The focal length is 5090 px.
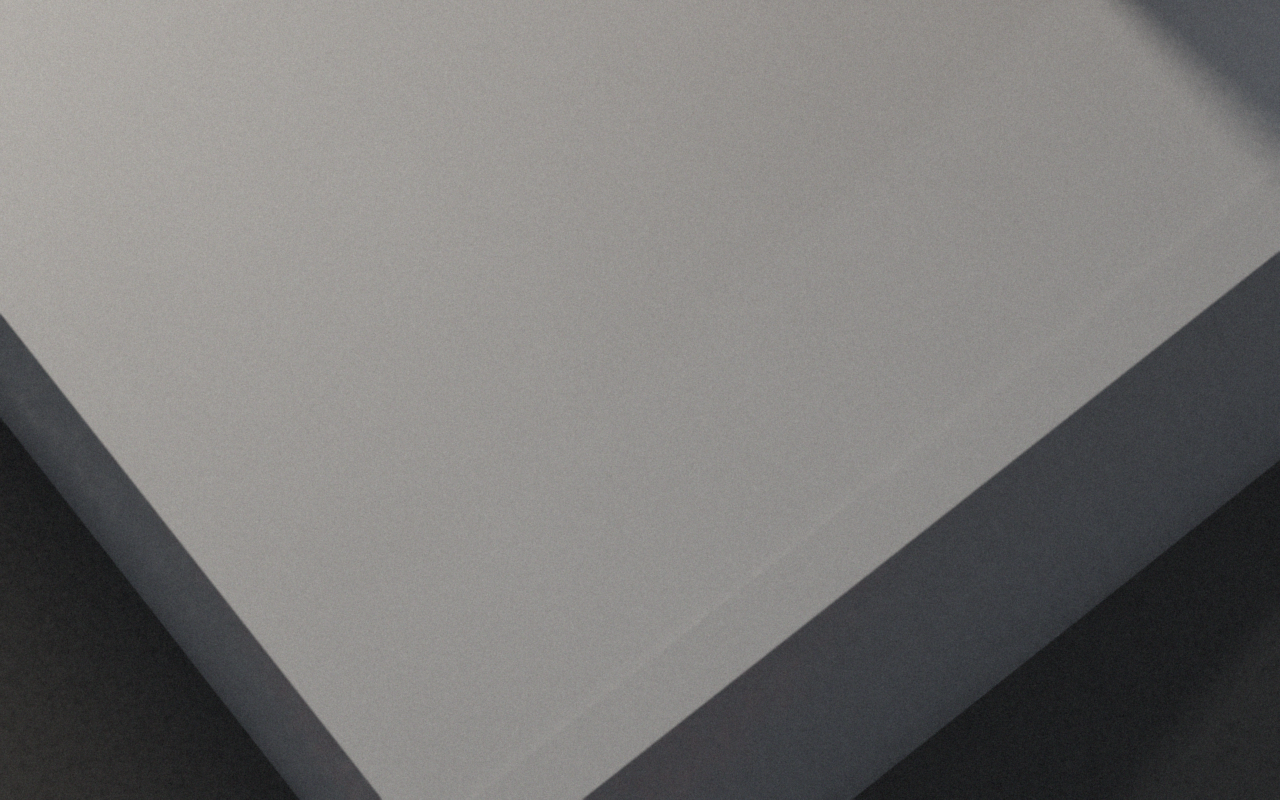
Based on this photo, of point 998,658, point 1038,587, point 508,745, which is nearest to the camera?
point 508,745

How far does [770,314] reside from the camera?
640 mm

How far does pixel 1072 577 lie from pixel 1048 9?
21.8 cm

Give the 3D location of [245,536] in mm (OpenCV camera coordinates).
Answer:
(-49, 17, 634)

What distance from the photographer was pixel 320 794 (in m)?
0.815

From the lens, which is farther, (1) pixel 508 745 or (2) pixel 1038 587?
(2) pixel 1038 587

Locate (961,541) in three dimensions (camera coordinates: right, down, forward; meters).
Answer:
(0.043, 0.019, 0.677)

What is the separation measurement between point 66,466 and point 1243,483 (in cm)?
23.6

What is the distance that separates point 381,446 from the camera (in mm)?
636

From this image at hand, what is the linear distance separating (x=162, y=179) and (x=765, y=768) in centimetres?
16.5

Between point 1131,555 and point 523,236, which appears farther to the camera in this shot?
point 1131,555

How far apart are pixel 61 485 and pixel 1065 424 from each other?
30.6 cm

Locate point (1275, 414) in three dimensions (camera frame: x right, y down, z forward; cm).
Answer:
(10.6, 0.2, 85.2)

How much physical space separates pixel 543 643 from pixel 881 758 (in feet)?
0.902

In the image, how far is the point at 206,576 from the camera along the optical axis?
2.084ft

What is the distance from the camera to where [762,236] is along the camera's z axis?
64.2cm

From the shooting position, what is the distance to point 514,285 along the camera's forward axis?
0.641 metres

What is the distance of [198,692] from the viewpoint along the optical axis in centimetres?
93.7

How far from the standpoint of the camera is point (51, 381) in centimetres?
64.5

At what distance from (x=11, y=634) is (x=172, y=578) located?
0.205 meters

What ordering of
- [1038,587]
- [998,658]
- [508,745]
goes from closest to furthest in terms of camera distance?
[508,745]
[1038,587]
[998,658]

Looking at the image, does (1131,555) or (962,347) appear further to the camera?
(1131,555)

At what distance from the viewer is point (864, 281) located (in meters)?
0.641
